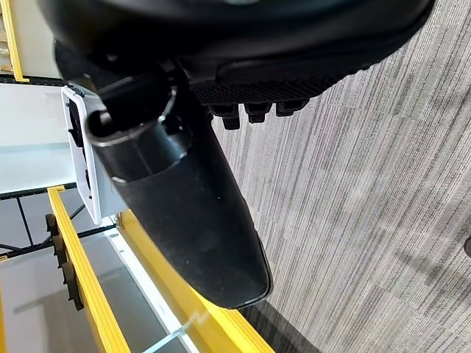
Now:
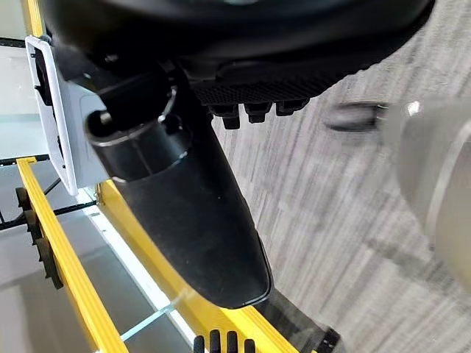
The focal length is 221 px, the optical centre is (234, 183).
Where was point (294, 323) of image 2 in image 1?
[301, 352]
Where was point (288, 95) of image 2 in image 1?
on the gripper
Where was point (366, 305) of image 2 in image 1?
[370, 336]
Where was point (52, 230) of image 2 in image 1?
[76, 252]
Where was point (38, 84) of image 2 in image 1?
[71, 127]
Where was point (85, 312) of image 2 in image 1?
[103, 334]
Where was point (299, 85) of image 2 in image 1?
on the gripper
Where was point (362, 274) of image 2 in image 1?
[364, 305]
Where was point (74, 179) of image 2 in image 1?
[98, 209]
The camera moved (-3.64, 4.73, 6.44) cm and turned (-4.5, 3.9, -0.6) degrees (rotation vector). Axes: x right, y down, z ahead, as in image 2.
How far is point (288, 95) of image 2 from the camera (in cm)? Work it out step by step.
In image 1: it moves with the camera, so can't triangulate
Depth by eye ≈ 8.3 cm
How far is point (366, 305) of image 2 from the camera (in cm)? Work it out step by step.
In image 1: (370, 336)
Lens distortion: small
With the camera's turn undone = (370, 336) rotated by (4.5, -3.9, 0.6) degrees = (343, 308)
Disparity in x = 343 - 366 = -23 px
Pixels from centre = 343 - 234 = 109 px
Depth = (focal length · move right - pixels from centre · move ahead) / disparity = (221 · (-3.64) - 109 · 6.44) / (-23) = (-804.44 - 701.96) / (-23) = -1506.4 / (-23) = 65.5 cm
